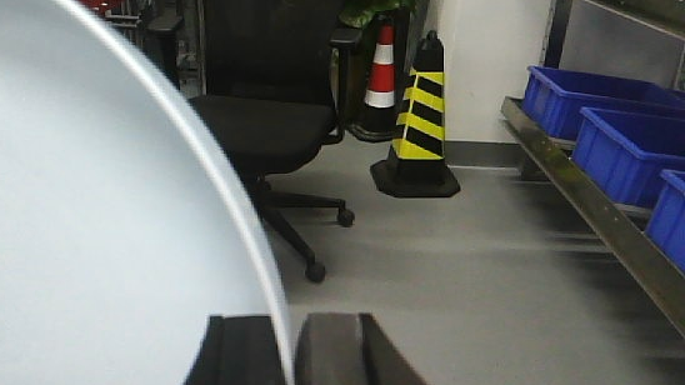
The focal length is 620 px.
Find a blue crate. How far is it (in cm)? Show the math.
Position in the image: (666, 223)
Endpoints: (665, 170), (665, 253)
Apparent size = 253 - 170 = 83 px
Actual size ~ 19.3 cm
Distance = focal length * actual size / apparent size = 620 * 19.3 / 83 = 144.2 cm
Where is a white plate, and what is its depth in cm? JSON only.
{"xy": [73, 228], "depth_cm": 15.5}
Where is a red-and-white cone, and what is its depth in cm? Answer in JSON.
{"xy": [375, 123], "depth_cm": 289.1}
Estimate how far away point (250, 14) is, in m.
1.970
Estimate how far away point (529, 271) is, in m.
1.962
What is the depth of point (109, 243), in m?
0.153
